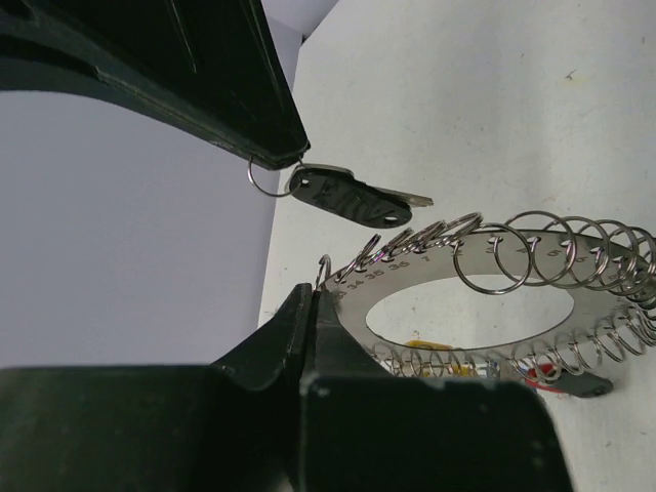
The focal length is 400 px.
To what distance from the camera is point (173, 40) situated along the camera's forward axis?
0.114 metres

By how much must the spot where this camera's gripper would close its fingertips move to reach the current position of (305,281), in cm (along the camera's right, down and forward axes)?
(-2.7, 3.2, 49.2)

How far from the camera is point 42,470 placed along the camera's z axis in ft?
0.095

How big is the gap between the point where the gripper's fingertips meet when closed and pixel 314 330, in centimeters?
4.9

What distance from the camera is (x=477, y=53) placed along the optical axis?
41.6 centimetres

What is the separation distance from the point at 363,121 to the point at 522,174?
30.3 centimetres

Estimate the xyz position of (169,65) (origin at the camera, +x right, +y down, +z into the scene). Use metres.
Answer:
(-0.045, -0.053, 0.115)

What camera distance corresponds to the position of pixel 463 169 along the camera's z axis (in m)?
0.399

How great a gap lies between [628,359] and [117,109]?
0.788m

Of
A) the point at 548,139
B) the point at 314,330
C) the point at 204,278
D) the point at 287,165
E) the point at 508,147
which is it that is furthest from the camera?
the point at 204,278

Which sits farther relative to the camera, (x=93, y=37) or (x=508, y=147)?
(x=508, y=147)

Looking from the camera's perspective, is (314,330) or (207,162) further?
(207,162)

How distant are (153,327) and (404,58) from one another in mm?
577

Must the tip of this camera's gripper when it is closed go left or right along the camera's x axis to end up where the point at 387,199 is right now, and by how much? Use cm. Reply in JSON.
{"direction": "right", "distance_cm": 2.6}

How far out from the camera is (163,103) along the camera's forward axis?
4.82 inches

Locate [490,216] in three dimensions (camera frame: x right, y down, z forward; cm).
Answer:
(14.7, -3.0, 35.9)

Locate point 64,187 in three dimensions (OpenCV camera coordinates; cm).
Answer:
(-42.2, -10.2, 64.3)

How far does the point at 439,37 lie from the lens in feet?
1.570

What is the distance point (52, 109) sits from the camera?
652mm

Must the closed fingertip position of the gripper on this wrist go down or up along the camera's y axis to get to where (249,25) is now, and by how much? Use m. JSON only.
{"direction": "up", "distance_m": 0.084}

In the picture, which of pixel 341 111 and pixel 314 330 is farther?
pixel 341 111

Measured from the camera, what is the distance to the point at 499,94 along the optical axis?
378mm

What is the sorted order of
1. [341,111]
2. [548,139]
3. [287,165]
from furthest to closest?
[341,111] > [548,139] > [287,165]

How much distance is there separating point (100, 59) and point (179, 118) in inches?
1.02

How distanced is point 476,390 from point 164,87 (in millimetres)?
118

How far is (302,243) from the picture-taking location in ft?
2.234

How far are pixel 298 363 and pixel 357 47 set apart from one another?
68.4 cm
